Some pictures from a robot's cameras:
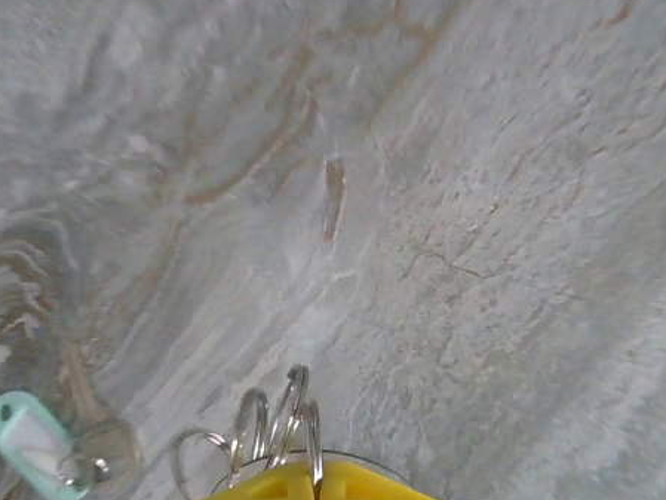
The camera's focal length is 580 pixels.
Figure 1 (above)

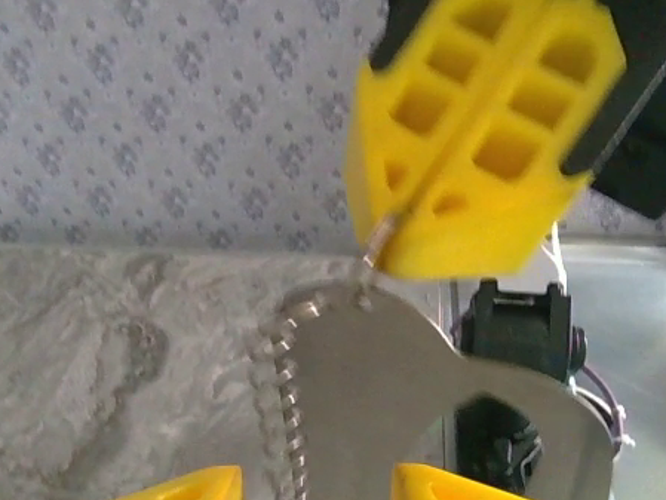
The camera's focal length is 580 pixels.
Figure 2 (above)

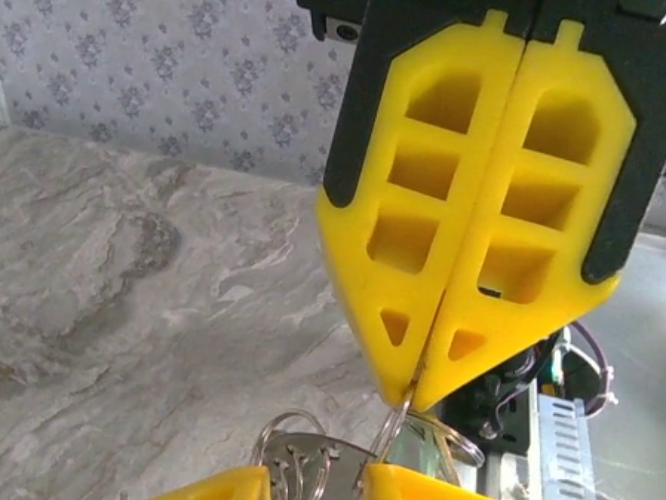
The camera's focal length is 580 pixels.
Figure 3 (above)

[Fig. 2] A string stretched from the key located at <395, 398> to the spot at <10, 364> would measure 60 cm.
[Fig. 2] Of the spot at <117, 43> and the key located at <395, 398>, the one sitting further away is the spot at <117, 43>.
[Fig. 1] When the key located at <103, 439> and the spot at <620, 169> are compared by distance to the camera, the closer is the spot at <620, 169>.
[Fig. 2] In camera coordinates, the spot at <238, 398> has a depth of 55 cm.
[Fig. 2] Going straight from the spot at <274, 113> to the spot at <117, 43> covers 21 cm.
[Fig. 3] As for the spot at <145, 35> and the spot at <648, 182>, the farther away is the spot at <145, 35>.
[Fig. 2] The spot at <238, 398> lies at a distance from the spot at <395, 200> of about 48 cm.
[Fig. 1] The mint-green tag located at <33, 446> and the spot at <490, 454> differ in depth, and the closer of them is the spot at <490, 454>.
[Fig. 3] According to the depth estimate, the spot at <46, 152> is 76 cm from the camera.
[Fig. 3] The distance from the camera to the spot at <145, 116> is 85 cm.
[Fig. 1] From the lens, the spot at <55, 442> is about 20 cm away.
